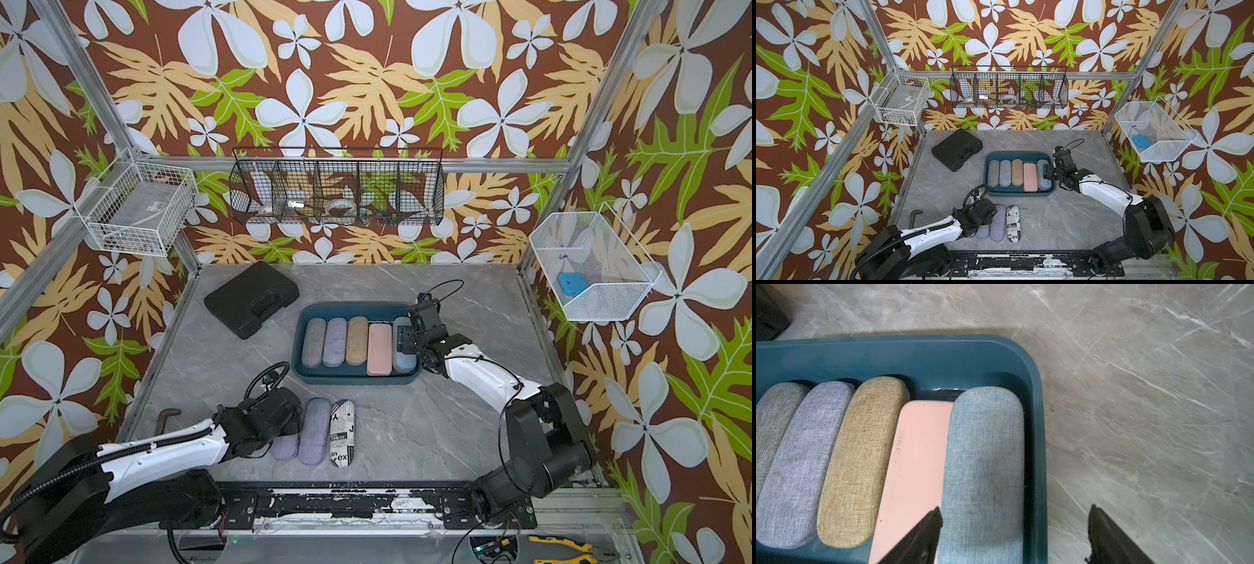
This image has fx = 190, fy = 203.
For the tool tip to get to the dark teal storage box near (x=947, y=353), move it 6.3 cm left, 5.7 cm up and 12.4 cm forward.
Seen from the camera, the lavender near (x=804, y=462) lies at a depth of 18.4 cm.
To reach the lavender near (x=804, y=462), the hand has to go left.
